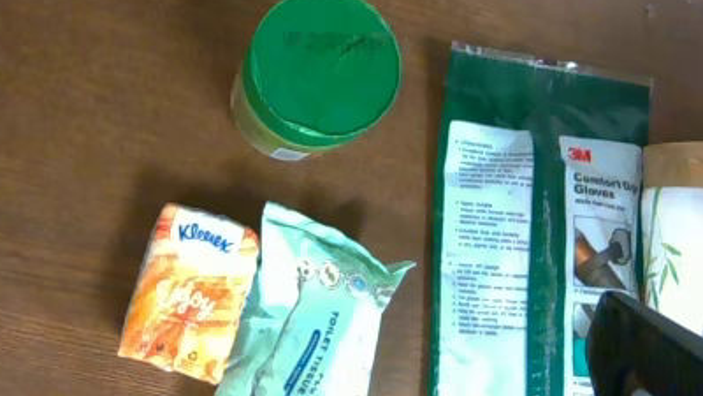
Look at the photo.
Tell me how wide the orange box at pixel (201,261) is. To grasp the orange box at pixel (201,261), the gripper must open about 2.0 in.
What would the orange box at pixel (201,261) measure tip to tip? Physically, the orange box at pixel (201,261) is about 3.0 in in length.
distance camera the orange box at pixel (201,261) The camera sees the orange box at pixel (201,261) at a depth of 10.9 in.
